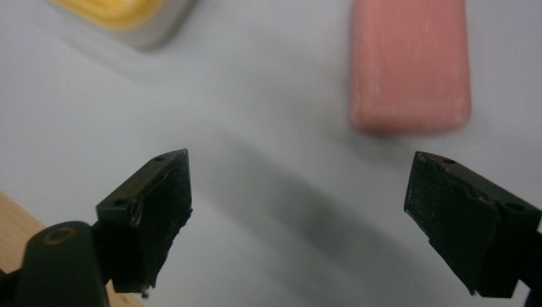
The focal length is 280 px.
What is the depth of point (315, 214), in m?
0.147
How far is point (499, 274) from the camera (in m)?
0.062
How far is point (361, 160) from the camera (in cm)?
15.0
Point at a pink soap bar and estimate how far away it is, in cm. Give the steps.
Location: (410, 76)
Edges: (352, 66), (468, 66)
Size in pixels = 468 - 352 = 116 px
Real size ≈ 5.1 cm
Distance = focal length * real size / size in pixels = 280 * 5.1 / 116 = 12.3 cm
